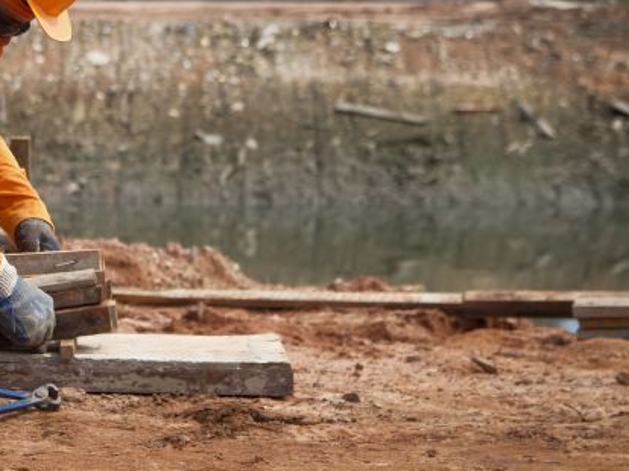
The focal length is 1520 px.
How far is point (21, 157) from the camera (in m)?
6.723
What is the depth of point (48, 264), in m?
5.191
